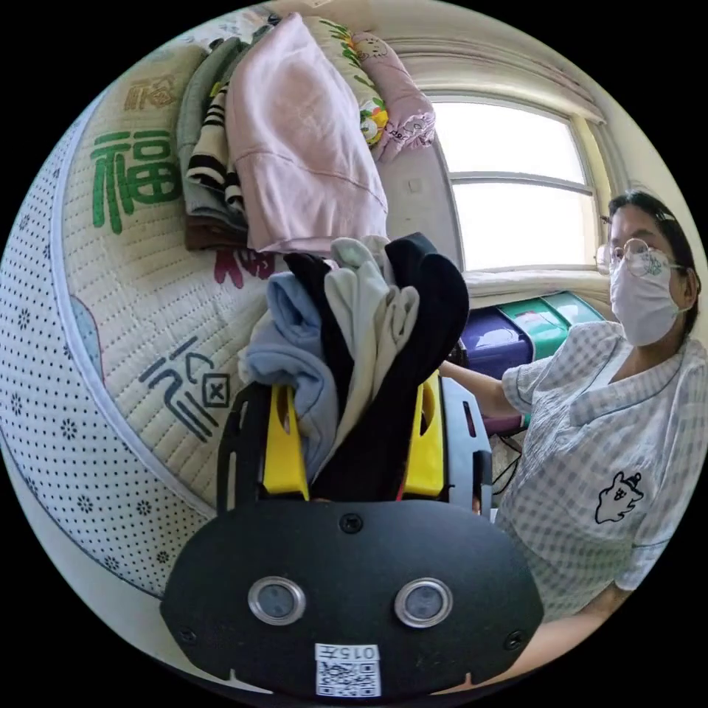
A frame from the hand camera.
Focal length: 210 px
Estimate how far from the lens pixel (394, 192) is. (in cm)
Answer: 100.4cm
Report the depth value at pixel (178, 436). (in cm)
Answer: 10.9cm
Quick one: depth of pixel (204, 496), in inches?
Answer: 4.5in
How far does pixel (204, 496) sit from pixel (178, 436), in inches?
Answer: 2.1in
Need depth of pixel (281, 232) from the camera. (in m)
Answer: 0.128m
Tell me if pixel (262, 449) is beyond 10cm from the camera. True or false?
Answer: false
